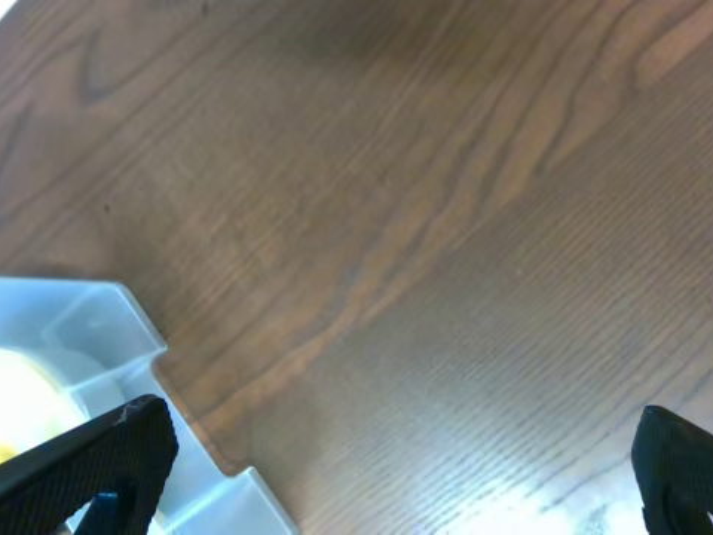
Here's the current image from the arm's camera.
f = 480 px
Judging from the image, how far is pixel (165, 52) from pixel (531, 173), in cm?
26.5 centimetres
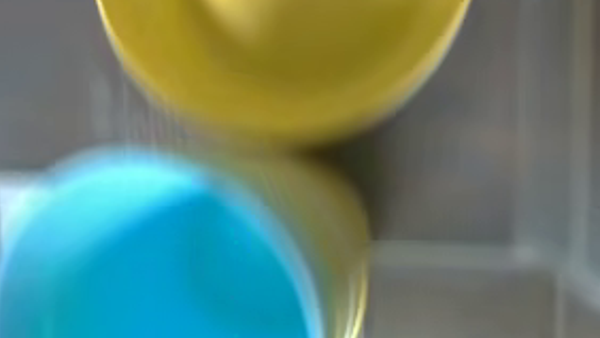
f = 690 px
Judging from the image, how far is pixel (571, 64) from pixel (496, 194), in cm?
5.4 centimetres
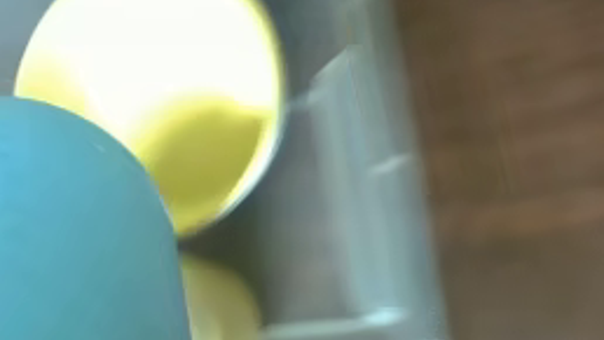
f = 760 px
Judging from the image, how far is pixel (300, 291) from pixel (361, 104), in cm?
9.0 centimetres
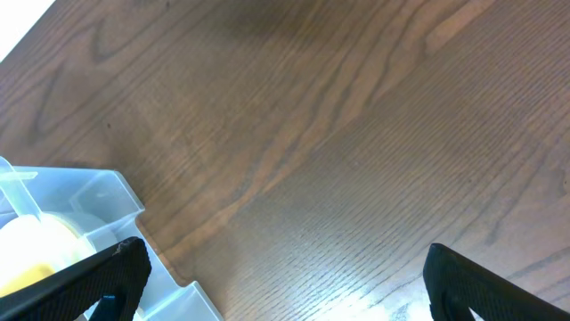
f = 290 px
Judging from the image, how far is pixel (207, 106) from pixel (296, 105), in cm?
10.0 centimetres
